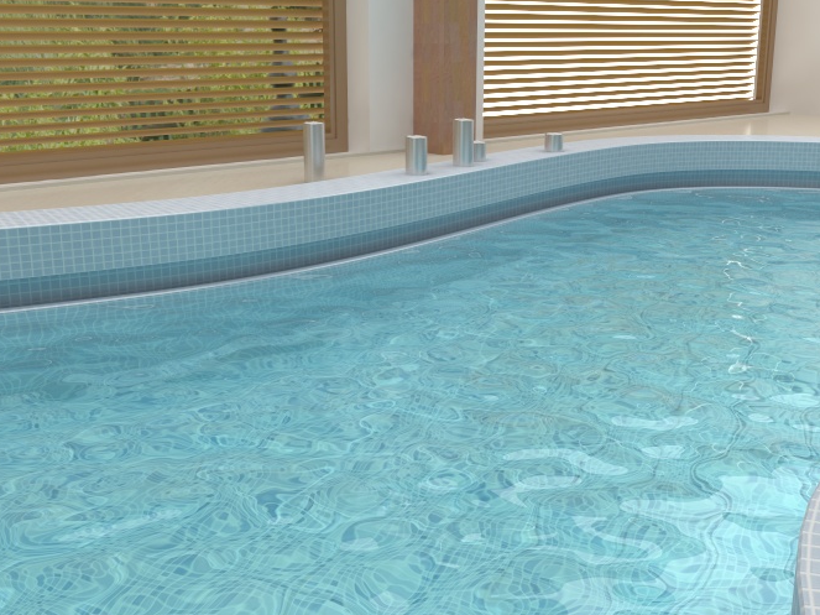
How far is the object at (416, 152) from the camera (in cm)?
575.3
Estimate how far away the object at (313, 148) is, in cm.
592.2
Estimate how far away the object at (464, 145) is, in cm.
609.3
